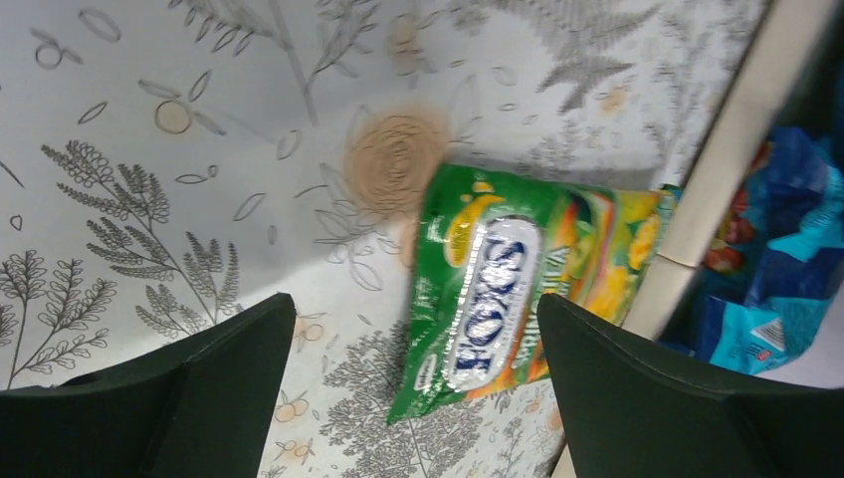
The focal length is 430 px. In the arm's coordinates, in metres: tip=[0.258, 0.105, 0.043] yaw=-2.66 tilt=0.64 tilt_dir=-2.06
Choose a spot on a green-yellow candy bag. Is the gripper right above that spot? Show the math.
Green-yellow candy bag: pixel (519, 289)
Where the gripper would land: (371, 250)
Gap right in the image: about 0.064 m
Gap up in the image: about -0.029 m
Image right, in the arm's axes = (cos(yaw), sin(yaw)) = (cos(-2.66), sin(-2.66)) = (-0.886, -0.463)
Image up, in the arm's axes = (-sin(yaw), cos(yaw)) = (0.463, -0.886)
Move = gap right * image right + gap up * image up = 0.064 * (-0.886, -0.463) + (-0.029) * (0.463, -0.886) = (-0.070, -0.004) m
New position = tip + move = (0.258, 0.105) + (-0.070, -0.004) = (0.188, 0.101) m
Distance to move = sqrt((-0.070)^2 + (-0.004)^2) = 0.070 m
Lined up (within 0.02 m)? 0.070 >= 0.02, so no
